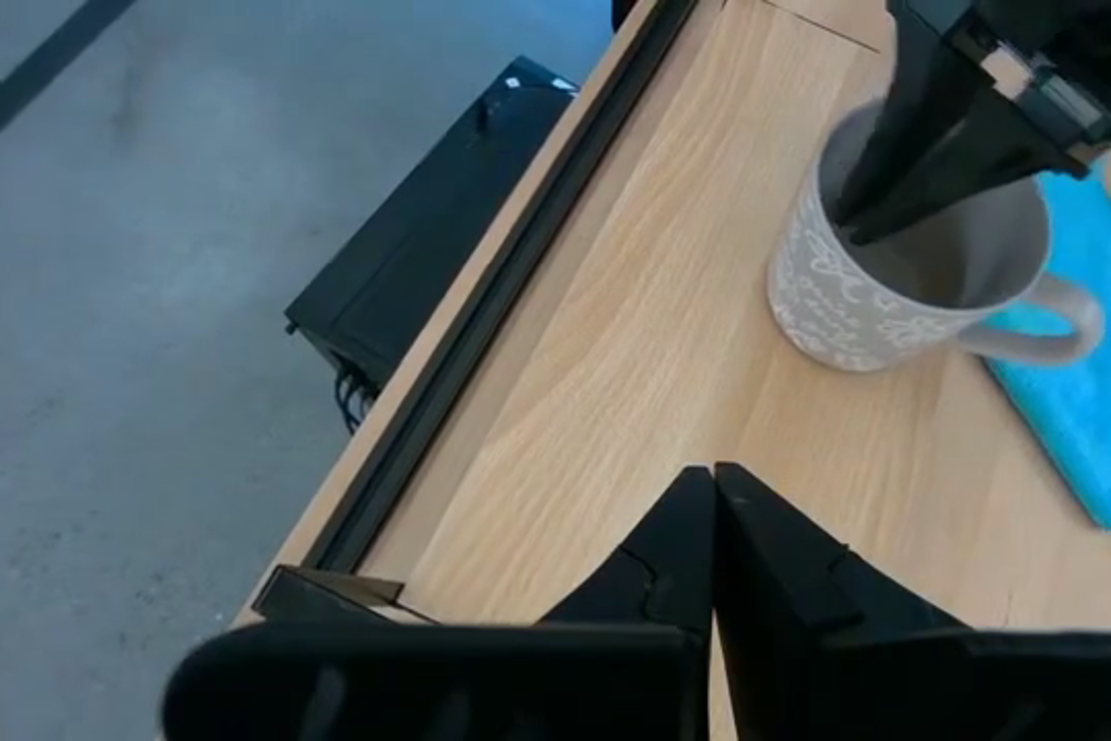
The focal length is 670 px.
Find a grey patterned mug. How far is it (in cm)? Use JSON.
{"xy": [875, 305], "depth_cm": 27.0}
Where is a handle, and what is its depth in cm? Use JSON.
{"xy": [1058, 348], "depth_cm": 28.7}
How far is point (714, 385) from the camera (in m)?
0.332
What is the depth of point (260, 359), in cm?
119.2
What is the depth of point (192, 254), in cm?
124.5
